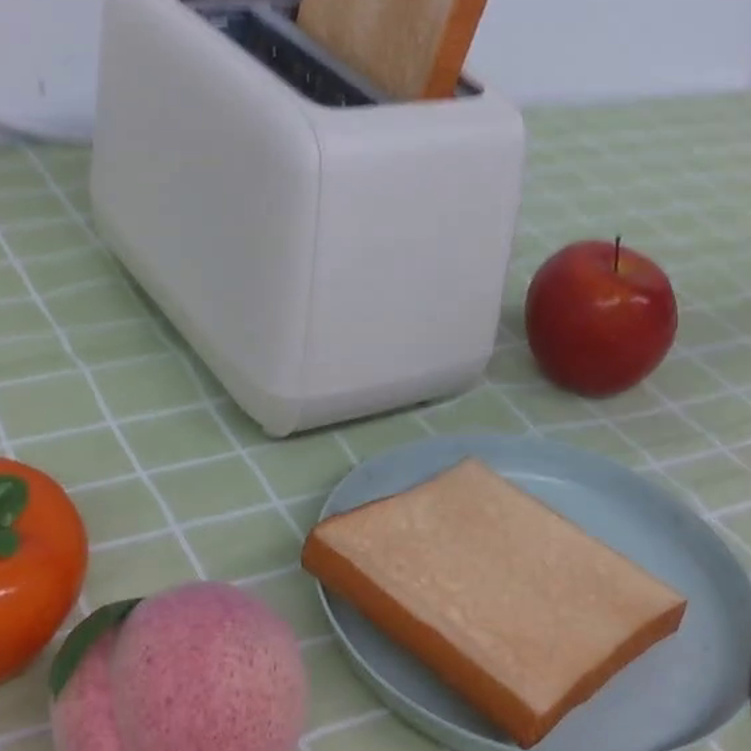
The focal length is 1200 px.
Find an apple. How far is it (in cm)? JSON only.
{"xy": [602, 294], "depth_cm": 61.3}
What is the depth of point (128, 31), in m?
0.598
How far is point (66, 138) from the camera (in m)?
0.831
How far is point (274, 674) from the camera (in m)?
0.374
